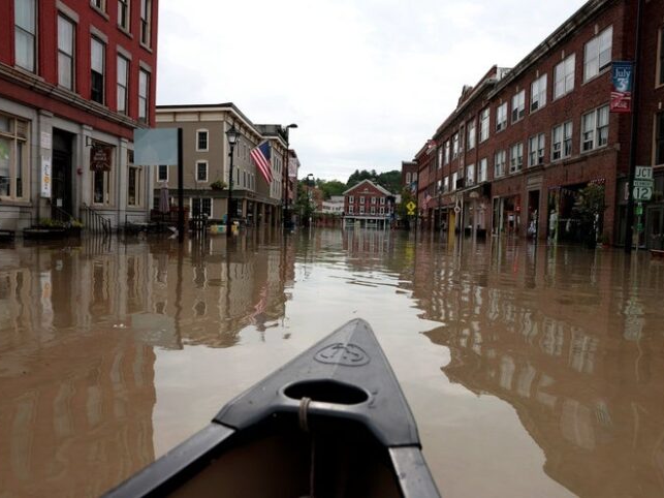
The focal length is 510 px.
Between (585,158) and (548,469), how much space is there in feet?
82.8

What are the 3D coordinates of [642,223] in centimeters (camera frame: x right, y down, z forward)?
(1288, -105, 2078)

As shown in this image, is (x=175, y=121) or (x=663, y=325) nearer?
(x=663, y=325)

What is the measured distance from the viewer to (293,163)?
35.4 metres

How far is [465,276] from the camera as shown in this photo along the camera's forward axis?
9.89 metres

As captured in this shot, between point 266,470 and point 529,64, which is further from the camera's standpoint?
point 529,64

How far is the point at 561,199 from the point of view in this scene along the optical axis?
26.9 metres

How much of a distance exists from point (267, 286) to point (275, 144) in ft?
186

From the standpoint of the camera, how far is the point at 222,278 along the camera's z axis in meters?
8.65

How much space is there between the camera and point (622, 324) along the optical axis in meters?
5.40

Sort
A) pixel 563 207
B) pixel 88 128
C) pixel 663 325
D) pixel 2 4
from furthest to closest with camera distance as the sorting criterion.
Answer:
pixel 563 207, pixel 88 128, pixel 2 4, pixel 663 325

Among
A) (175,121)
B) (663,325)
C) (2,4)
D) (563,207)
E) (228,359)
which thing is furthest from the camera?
(175,121)

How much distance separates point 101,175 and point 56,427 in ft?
71.0

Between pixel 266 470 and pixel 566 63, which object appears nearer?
pixel 266 470

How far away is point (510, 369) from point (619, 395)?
2.46 feet

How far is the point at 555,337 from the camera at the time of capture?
480 cm

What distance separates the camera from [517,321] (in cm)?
552

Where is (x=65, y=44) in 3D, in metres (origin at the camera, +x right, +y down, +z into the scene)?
(-9.72, -7.45, 19.02)

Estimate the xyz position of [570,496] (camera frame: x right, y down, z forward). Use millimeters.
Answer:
(997, 1034, 2106)

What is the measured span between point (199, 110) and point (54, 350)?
4415 centimetres

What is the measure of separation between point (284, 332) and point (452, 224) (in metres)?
48.9

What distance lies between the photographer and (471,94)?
1764 inches

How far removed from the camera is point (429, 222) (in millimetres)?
64249
